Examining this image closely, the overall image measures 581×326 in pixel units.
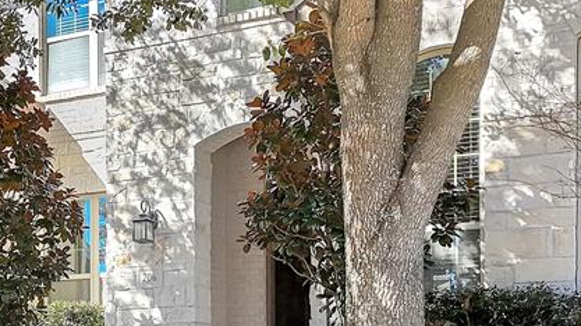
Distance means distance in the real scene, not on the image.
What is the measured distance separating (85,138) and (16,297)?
11.3 ft

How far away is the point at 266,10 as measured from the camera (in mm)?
12660

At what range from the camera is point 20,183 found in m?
12.0

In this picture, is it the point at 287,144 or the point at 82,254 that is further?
the point at 82,254

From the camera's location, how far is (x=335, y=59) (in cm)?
722

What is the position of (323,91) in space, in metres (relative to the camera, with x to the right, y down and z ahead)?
(0.28, -0.62, 10.06)

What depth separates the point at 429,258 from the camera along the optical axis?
11.4 meters

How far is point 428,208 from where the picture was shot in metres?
7.09

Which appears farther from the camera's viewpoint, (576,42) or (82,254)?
(82,254)

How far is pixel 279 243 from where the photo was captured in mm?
10161

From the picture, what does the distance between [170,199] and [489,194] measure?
150 inches

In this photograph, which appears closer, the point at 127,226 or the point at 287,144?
the point at 287,144

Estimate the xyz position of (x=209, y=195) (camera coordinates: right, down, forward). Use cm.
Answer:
(-94, 38, 1325)

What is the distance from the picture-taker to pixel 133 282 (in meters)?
13.2

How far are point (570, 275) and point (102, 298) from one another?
6.61m

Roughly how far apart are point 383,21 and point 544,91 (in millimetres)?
4290

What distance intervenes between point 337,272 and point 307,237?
41 centimetres

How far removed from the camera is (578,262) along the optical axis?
1077 cm

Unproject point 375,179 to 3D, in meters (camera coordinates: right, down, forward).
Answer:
(0.50, 0.10, 6.98)

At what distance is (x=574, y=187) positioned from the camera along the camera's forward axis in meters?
10.8

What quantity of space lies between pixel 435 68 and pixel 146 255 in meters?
3.97
